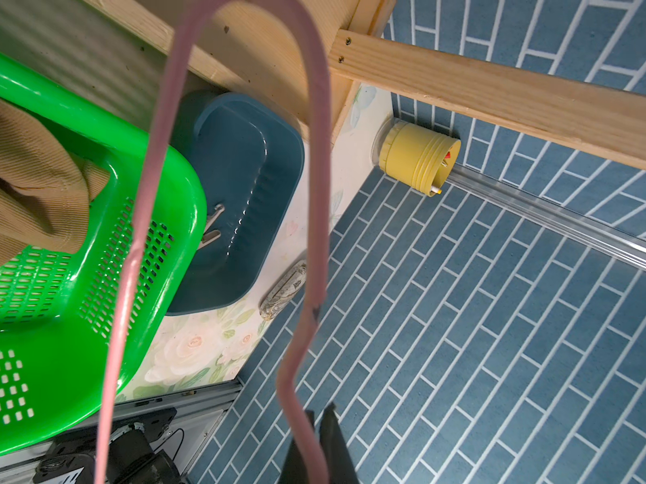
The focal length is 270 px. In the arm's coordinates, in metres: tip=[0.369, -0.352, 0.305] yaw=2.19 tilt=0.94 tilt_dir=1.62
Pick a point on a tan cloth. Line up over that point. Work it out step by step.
Tan cloth: pixel (17, 194)
Going straight down, the gripper lands at: (53, 145)
Gap right in the image ≈ -0.036 m
Gap up in the image ≈ -0.020 m
Image right, in the arm's axes = (cos(yaw), sin(yaw)) = (cos(2.19), sin(2.19)) = (-0.580, 0.814)
Image up, in the arm's axes = (-sin(yaw), cos(yaw)) = (-0.814, -0.580)
Move = gap right × image right + gap up × image up = -0.036 × (-0.580, 0.814) + (-0.020) × (-0.814, -0.580) = (0.037, -0.018) m
New position = tip + move = (0.369, -0.352) + (0.037, -0.018) = (0.406, -0.370) m
Distance to move = √(0.037² + (-0.018)²) = 0.041 m
Lined up before the move (within 0.02 m)? 0.041 ≥ 0.02, so no
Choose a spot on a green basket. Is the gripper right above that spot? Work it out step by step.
Green basket: pixel (22, 328)
Going straight down, the gripper lands at: (53, 145)
Gap right in the image ≈ -0.119 m
Gap up in the image ≈ -0.148 m
Image right, in the arm's axes = (cos(yaw), sin(yaw)) = (cos(2.19), sin(2.19)) = (-0.580, 0.814)
Image up, in the arm's axes = (-sin(yaw), cos(yaw)) = (-0.814, -0.580)
Move = gap right × image right + gap up × image up = -0.119 × (-0.580, 0.814) + (-0.148) × (-0.814, -0.580) = (0.189, -0.011) m
New position = tip + move = (0.369, -0.352) + (0.189, -0.011) = (0.558, -0.363) m
Distance to move = √(0.189² + (-0.011)²) = 0.189 m
Lined up (within 0.02 m)? 0.189 ≥ 0.02, so no
